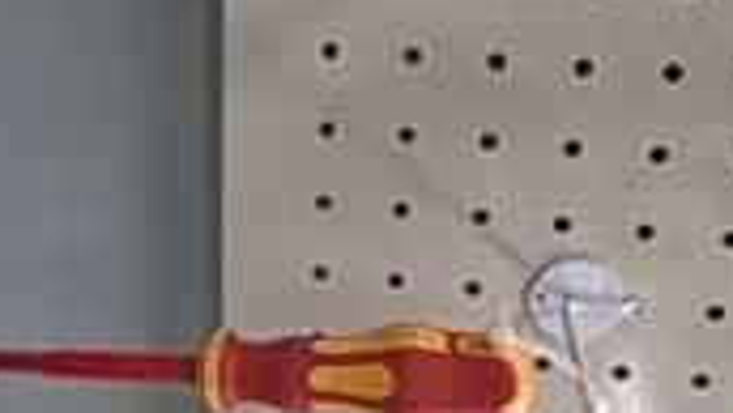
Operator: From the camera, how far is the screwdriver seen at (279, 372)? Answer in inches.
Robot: 11.8
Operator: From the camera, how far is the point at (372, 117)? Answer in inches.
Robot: 13.2
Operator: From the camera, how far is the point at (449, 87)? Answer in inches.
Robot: 12.9
